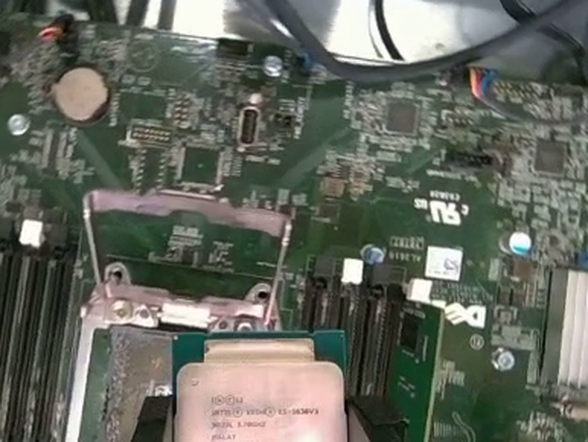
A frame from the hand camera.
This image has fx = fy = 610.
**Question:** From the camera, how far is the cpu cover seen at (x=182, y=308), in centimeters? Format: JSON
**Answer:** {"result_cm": 21.6}

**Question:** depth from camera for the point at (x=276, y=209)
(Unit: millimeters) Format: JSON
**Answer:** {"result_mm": 232}

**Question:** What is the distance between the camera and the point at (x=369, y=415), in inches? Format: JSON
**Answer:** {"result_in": 5.7}

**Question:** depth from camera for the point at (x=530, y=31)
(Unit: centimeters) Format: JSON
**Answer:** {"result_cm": 22.5}

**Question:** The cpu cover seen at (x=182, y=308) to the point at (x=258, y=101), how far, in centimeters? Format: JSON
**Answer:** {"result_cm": 8.0}

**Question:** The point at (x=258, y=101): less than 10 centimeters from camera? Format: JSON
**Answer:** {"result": false}

